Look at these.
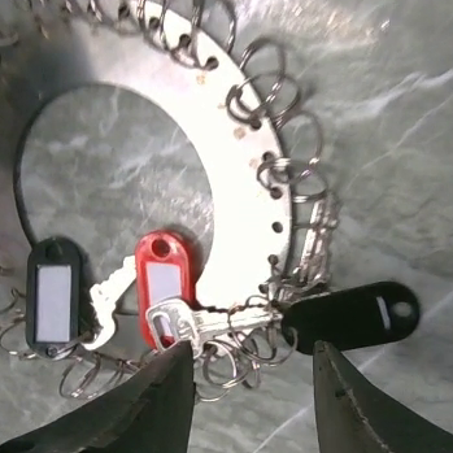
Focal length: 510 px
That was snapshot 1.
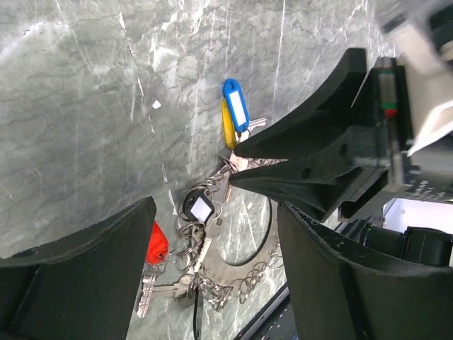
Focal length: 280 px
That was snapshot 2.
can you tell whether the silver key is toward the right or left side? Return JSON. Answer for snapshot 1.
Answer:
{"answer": "left"}
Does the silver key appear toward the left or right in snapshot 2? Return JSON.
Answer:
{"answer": "left"}
